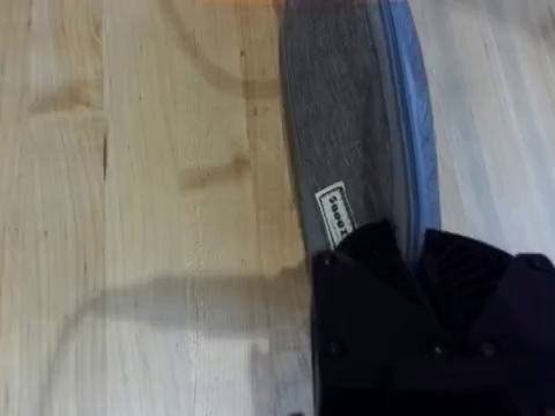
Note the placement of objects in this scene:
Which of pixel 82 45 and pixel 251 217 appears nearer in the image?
pixel 251 217

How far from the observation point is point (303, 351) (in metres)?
0.248

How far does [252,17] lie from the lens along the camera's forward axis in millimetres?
309

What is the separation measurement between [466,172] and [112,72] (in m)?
0.251

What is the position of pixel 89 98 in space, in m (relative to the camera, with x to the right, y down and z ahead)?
(-0.124, -0.072, 0.288)

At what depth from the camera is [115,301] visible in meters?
0.253

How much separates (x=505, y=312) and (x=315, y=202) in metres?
0.133

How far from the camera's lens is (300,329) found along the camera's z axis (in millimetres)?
251

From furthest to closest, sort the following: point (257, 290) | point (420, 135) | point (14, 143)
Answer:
point (14, 143)
point (257, 290)
point (420, 135)

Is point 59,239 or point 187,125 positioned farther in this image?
point 187,125

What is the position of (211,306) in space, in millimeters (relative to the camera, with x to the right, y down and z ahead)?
(-39, 59, 253)

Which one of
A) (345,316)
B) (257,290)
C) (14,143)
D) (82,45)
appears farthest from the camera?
(82,45)

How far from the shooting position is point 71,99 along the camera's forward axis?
287mm

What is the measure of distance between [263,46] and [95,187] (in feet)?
0.490

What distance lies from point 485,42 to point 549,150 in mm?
95

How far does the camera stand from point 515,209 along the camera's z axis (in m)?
0.277

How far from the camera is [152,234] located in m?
0.264

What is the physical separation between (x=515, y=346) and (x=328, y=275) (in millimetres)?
55

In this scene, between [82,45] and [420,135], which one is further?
[82,45]

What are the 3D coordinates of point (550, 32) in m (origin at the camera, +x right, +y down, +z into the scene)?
(0.213, -0.136, 0.317)

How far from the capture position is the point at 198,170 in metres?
0.276

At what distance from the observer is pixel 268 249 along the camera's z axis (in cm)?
26.4

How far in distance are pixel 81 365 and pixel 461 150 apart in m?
0.275
